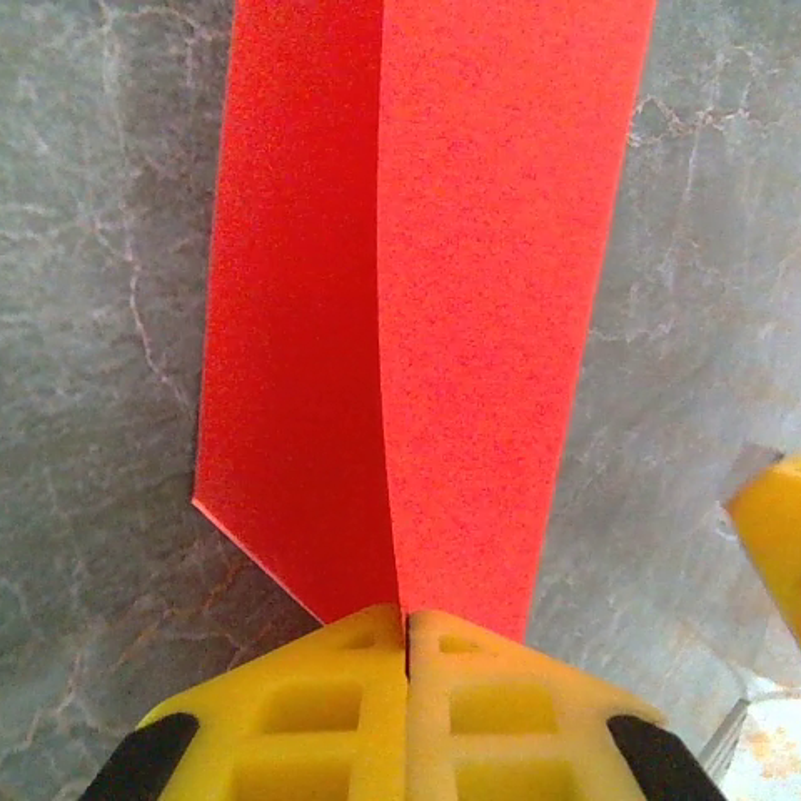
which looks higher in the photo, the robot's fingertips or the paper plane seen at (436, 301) The paper plane seen at (436, 301).
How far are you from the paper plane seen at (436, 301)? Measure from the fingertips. ~0.057 m.
